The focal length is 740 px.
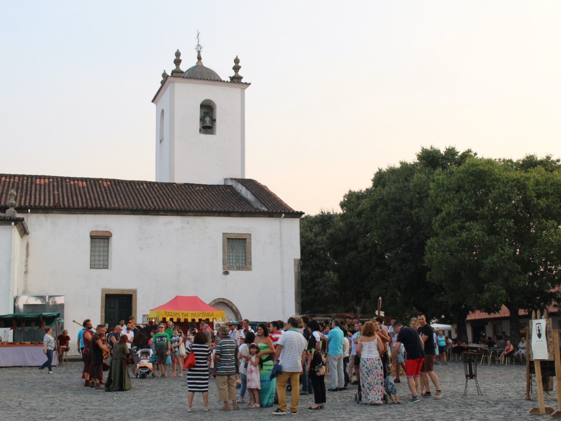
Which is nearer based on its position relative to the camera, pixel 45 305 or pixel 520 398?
pixel 520 398

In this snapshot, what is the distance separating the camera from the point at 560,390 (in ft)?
37.1

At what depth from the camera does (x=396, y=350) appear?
49.6 feet

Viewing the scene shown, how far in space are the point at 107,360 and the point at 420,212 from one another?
18.5 metres

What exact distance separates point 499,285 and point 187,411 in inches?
699

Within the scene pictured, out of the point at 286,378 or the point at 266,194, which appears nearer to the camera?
the point at 286,378

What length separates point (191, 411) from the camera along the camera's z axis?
41.2ft

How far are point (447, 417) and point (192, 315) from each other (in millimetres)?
15471

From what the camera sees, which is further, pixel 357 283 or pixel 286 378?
pixel 357 283

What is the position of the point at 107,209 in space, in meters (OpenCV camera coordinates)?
(-6.83, -0.05, 29.24)

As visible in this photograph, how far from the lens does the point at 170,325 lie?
68.3 ft

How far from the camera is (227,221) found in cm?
3070

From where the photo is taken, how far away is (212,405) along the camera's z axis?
534 inches

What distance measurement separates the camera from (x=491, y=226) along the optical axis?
94.6ft

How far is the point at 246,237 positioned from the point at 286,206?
227cm

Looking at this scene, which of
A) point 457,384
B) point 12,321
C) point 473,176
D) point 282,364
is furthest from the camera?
point 473,176

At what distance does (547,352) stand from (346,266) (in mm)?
24608

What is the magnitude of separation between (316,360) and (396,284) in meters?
21.1

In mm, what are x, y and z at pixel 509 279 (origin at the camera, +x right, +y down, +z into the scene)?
(8500, 2543, 27548)

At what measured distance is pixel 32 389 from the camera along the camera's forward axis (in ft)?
53.4

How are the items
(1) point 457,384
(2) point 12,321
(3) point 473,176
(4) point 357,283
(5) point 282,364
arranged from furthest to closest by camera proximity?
1. (4) point 357,283
2. (3) point 473,176
3. (2) point 12,321
4. (1) point 457,384
5. (5) point 282,364

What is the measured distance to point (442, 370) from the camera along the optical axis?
22.7 meters

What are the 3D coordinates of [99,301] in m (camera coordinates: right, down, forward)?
(-6.98, 3.52, 28.60)
